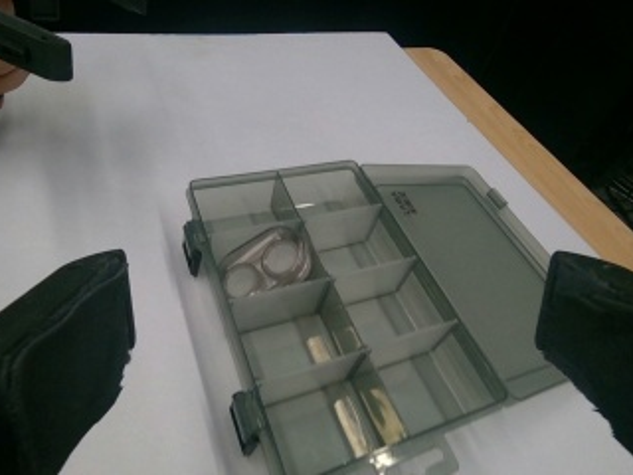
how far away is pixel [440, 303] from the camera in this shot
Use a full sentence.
Pixel [440, 303] has a depth from the camera of 27.5 centimetres.

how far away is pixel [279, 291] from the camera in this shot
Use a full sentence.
Pixel [279, 291] has a depth from the camera of 24.8 centimetres.

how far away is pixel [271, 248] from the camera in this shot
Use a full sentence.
Pixel [271, 248] has a depth from the camera of 27.0 centimetres.

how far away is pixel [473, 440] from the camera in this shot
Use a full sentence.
Pixel [473, 440] has a depth from the camera of 26.1 centimetres.

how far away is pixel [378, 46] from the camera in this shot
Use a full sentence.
Pixel [378, 46] has a depth from the camera of 56.3 centimetres.

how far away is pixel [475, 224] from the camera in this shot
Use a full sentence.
Pixel [475, 224] has a depth from the camera of 37.2 centimetres.

